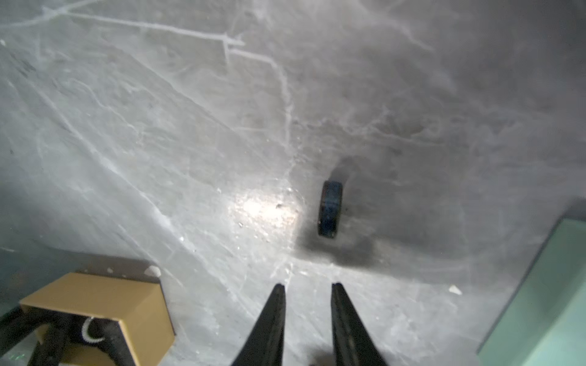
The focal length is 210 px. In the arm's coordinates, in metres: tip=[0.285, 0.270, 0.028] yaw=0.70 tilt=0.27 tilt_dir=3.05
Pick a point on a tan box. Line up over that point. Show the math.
Tan box: pixel (127, 301)
Spot straight below the gripper: (309, 269)
Gap right in the image ~ -0.108 m
Gap up in the image ~ -0.026 m
Image right, in the arm's axes = (cos(yaw), sin(yaw)) = (cos(0.70), sin(0.70)) = (0.765, 0.644)
Image up, in the arm's axes = (-sin(yaw), cos(yaw)) = (-0.644, 0.765)
Move = gap right * image right + gap up * image up = -0.108 * (0.765, 0.644) + (-0.026) * (-0.644, 0.765) = (-0.066, -0.089) m
Goal = tip + move = (0.285, 0.270) + (-0.066, -0.089) = (0.219, 0.181) m
Length of the move = sqrt((-0.066)**2 + (-0.089)**2) = 0.111 m
Lined up already (within 0.02 m)? 0.111 >= 0.02, so no
